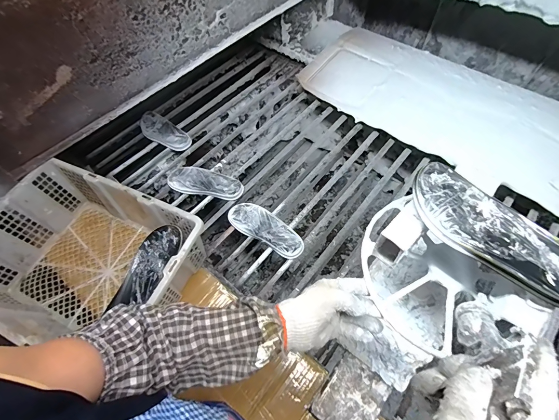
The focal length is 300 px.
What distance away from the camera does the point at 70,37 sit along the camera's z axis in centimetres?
69.2

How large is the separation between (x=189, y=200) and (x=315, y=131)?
579 mm

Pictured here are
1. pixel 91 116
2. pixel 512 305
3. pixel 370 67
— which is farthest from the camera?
pixel 370 67

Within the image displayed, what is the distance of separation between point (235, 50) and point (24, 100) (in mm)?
901

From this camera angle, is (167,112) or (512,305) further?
(167,112)

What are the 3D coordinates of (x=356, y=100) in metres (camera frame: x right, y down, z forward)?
(0.280, -0.399, 1.093)

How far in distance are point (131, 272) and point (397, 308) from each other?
572mm

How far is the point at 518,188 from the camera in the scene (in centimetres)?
83.9

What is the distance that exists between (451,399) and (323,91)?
110.8 centimetres

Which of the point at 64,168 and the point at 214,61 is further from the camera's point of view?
the point at 214,61

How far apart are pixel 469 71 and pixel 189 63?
1009mm

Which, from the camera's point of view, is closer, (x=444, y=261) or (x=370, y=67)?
(x=444, y=261)

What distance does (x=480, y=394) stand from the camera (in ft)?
0.70

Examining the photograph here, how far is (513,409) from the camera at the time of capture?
20.5 centimetres

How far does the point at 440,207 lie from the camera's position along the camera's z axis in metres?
0.40

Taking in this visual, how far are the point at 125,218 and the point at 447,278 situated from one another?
796mm

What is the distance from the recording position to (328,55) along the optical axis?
1.21 m

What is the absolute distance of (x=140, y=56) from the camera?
83.6 cm

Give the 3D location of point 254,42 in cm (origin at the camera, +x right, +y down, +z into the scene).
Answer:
(-11.2, -74.3, 133.3)

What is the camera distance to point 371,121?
1.04 metres

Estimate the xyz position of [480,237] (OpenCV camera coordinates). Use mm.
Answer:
(256, 35, 381)

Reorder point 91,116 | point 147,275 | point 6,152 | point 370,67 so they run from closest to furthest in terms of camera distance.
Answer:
point 147,275, point 6,152, point 91,116, point 370,67

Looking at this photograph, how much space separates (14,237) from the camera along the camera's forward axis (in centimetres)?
74.5
